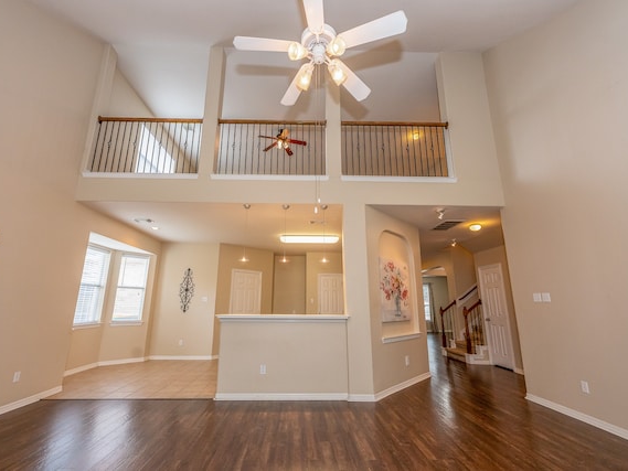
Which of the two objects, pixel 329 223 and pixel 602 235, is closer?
pixel 602 235

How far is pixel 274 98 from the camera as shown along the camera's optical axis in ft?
19.6

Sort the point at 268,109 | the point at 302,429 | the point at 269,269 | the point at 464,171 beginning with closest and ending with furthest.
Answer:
1. the point at 302,429
2. the point at 464,171
3. the point at 268,109
4. the point at 269,269

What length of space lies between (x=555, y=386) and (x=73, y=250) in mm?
6681

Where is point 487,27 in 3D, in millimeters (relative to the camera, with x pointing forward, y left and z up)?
(4351, -2551, 3090)

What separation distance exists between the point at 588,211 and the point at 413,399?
10.0ft

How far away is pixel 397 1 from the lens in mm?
3970

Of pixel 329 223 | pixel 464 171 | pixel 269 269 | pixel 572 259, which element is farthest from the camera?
pixel 269 269

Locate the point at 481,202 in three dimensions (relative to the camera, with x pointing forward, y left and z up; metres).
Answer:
(4.40, -2.50, 0.50)

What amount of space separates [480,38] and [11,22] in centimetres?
633

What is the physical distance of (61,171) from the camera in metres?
3.81

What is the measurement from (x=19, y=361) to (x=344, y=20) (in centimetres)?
620

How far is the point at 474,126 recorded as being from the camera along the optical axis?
15.5 ft

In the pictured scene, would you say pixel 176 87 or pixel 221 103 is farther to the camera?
pixel 176 87

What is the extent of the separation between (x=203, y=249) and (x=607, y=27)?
7.41 m

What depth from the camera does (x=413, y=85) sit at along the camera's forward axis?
5.74m

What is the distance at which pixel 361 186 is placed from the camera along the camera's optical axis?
4363 millimetres

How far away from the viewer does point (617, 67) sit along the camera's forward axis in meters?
3.07

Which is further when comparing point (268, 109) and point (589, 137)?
point (268, 109)

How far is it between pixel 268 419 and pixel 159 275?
4960 mm

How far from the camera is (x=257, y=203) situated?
422 centimetres

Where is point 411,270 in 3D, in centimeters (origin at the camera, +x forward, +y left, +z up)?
(532, -176, -65)

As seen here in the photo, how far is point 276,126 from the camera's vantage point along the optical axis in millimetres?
6669
